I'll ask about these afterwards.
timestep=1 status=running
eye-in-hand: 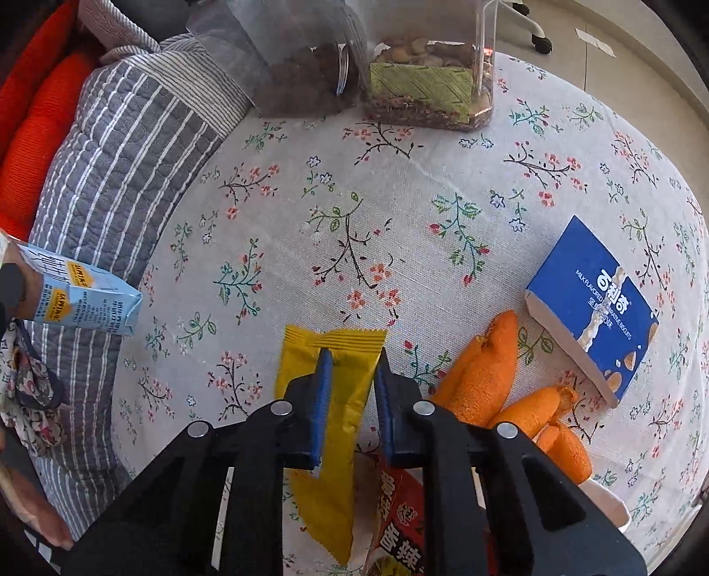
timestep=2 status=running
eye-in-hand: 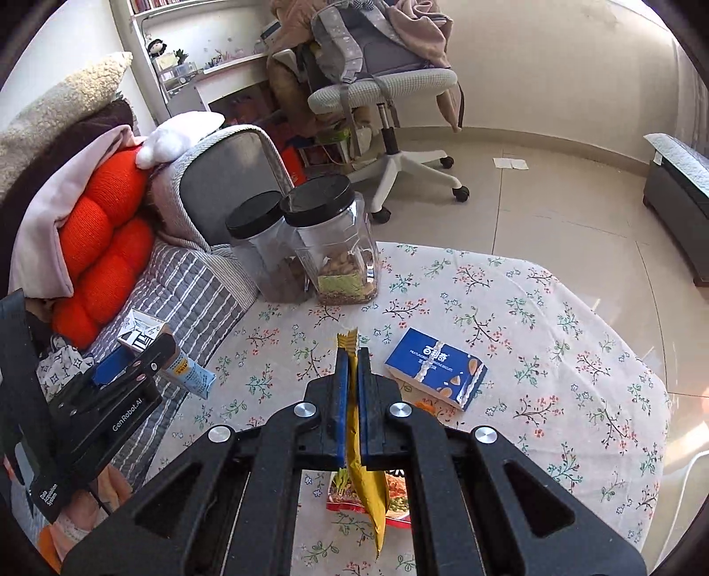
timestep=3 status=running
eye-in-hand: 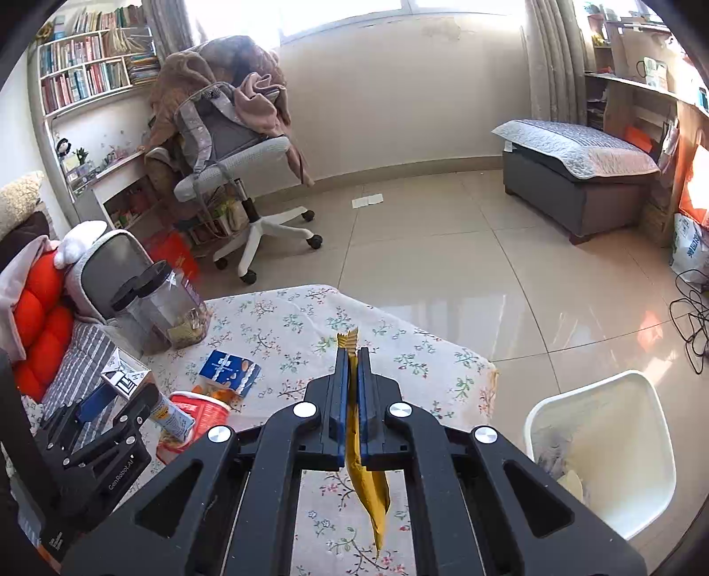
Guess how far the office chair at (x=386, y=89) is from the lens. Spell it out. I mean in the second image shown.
five hundred ninety-eight millimetres
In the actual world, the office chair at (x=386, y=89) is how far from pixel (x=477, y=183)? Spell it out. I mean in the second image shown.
five hundred eighty-eight millimetres
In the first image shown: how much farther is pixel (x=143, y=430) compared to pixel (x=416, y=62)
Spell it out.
sixty-five millimetres
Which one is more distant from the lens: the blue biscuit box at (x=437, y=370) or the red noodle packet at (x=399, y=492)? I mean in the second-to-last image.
the blue biscuit box
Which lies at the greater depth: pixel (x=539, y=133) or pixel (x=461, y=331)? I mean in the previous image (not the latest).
pixel (x=539, y=133)
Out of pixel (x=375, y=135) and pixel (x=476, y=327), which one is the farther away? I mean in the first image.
pixel (x=375, y=135)
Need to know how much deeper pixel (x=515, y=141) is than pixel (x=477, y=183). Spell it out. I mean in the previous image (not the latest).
one hundred eighty-seven millimetres
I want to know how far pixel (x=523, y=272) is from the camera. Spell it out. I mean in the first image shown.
one hundred twenty-eight millimetres
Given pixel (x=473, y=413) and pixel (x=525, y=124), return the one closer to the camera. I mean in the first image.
pixel (x=473, y=413)
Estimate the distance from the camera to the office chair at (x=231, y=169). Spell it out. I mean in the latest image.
seven hundred ninety-seven millimetres
